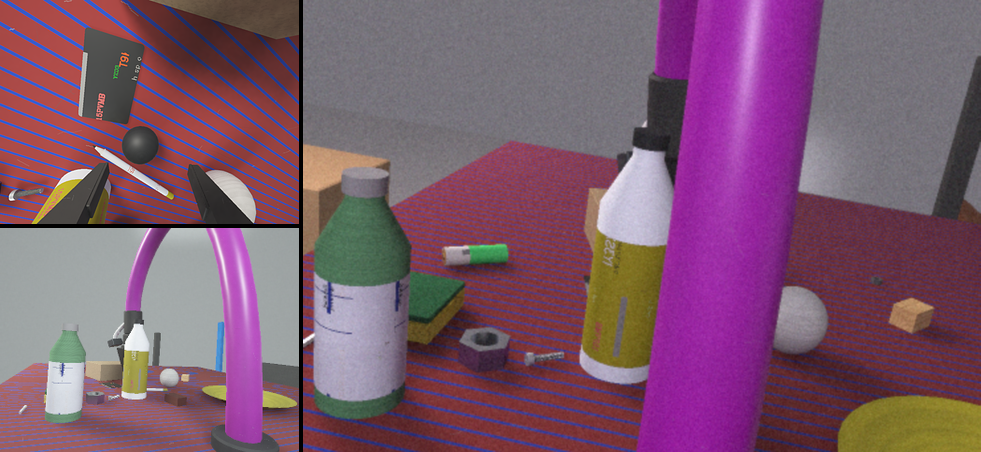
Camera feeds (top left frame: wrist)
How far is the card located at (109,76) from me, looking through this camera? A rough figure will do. 12 cm
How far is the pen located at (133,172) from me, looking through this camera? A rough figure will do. 16 cm
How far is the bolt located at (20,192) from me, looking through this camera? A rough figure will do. 15 cm
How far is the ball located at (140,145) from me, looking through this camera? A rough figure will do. 11 cm
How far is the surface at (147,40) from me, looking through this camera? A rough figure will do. 12 cm
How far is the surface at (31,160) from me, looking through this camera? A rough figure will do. 14 cm
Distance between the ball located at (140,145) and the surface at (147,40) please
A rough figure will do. 10 cm
